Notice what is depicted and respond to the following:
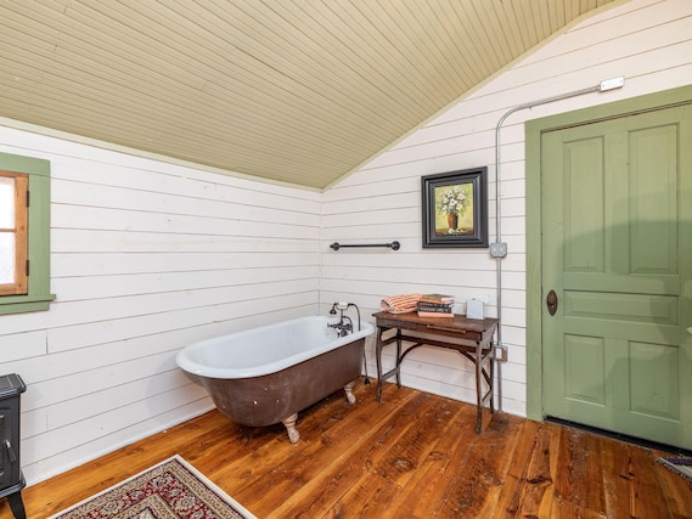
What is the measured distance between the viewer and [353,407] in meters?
2.68

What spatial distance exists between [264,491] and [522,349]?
193 cm

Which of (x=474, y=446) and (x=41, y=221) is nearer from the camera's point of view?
(x=41, y=221)

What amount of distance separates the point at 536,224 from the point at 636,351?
963 mm

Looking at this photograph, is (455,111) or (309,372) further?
(455,111)

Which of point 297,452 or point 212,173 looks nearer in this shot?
point 297,452

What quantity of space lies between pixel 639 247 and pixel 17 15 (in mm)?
3274

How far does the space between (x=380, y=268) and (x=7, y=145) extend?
264cm

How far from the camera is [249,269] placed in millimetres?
2918

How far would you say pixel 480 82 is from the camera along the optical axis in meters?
2.66

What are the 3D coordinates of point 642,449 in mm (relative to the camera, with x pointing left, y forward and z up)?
(-1764, 2173, -1132)

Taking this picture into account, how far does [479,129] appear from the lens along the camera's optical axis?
2686 mm

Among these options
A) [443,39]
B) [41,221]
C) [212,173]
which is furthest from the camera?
[212,173]

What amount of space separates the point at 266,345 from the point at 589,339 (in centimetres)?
226

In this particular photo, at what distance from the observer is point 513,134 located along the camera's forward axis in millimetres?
2551

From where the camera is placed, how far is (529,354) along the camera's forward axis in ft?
8.28

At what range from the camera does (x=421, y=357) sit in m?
3.01

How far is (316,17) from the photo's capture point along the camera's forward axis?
175 cm

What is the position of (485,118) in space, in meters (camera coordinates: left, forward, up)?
(-1.04, 2.66, 1.06)

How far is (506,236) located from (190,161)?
92.8 inches

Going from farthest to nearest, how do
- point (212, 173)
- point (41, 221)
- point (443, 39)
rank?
1. point (212, 173)
2. point (443, 39)
3. point (41, 221)

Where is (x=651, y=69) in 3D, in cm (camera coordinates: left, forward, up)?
(-178, 213, 111)

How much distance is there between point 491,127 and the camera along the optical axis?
104 inches
